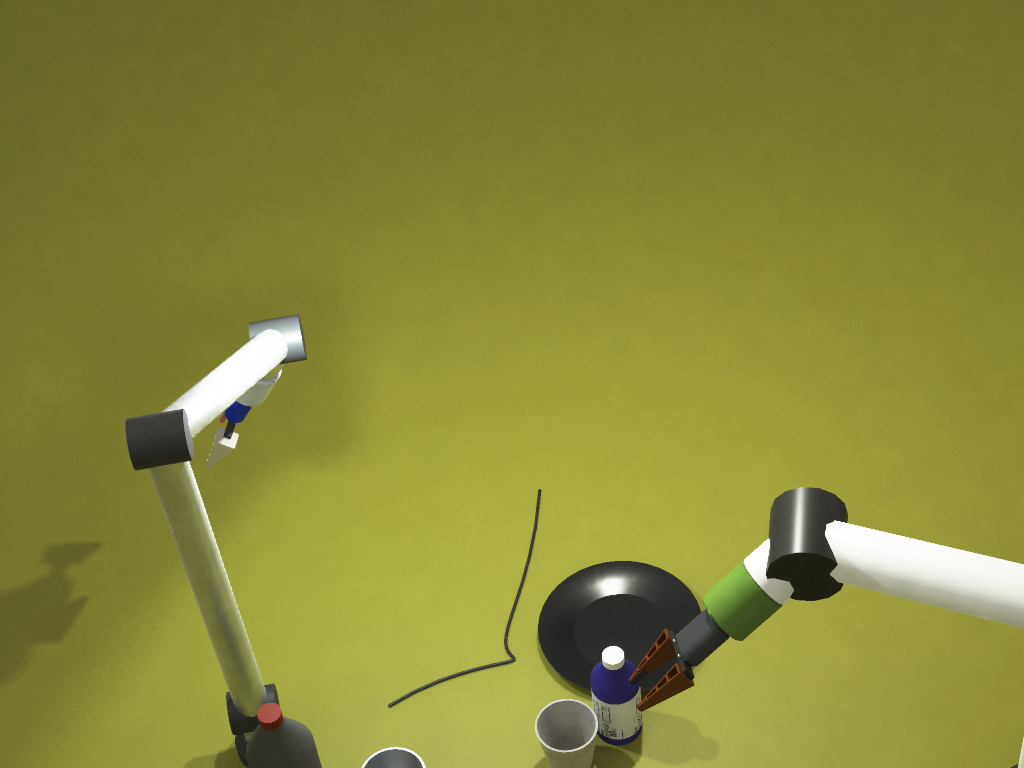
### Say the depth of point [662, 672]. Reply in plain English.
The depth of point [662, 672] is 2.76 m.

### Need depth of the cup located at [567, 733] from the camera. Reply in plain English.
Relative to the camera, the cup located at [567, 733] sits at a depth of 2.69 m.

### Give the depth of the plate located at [612, 617] relative to the camera. Reply in plain English.
The camera is separated from the plate located at [612, 617] by 2.84 m.

### what is distance of the bottle located at [616, 698] to the camera
Reply in plain English.
Along the camera's viewing axis, the bottle located at [616, 698] is 2.61 m out.

### which of point [948, 573] and point [201, 472] does the camera see from farther away
Reply in plain English.
For point [948, 573] versus point [201, 472], the deeper object is point [201, 472].

### What is the distance between the camera and point [620, 634]? Reply in plain English.
The distance from the camera to point [620, 634] is 2.82 m.

### Farther one, point [813, 353] or point [872, 559]? Reply in plain English.
Seen from the camera, of point [813, 353] and point [872, 559] the further one is point [813, 353].

